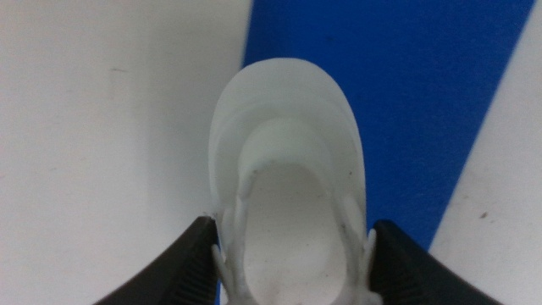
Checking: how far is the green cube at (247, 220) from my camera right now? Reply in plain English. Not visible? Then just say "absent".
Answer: absent
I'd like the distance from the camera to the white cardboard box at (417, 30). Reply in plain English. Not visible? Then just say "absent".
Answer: absent
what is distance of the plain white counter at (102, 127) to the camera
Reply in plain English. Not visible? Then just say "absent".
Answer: The plain white counter at (102, 127) appears at a camera distance of 16.0 centimeters.
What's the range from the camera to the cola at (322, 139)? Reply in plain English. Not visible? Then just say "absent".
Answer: absent
